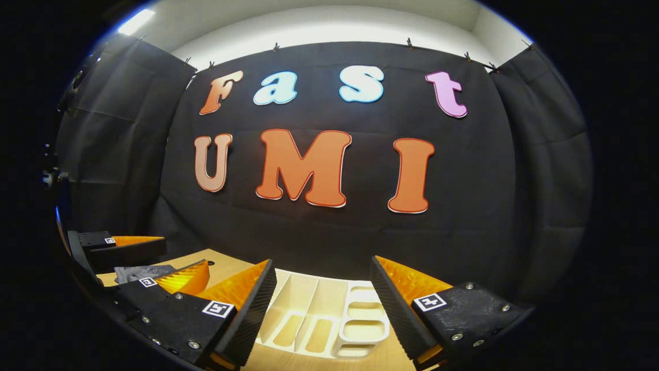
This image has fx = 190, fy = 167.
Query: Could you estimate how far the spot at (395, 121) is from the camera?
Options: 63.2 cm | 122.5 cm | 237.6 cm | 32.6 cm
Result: 63.2 cm
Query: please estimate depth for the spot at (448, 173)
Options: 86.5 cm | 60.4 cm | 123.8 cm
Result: 60.4 cm
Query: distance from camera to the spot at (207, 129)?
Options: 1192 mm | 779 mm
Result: 779 mm
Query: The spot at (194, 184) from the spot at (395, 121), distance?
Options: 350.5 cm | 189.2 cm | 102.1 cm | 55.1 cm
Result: 102.1 cm
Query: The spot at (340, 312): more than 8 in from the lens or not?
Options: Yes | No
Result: Yes
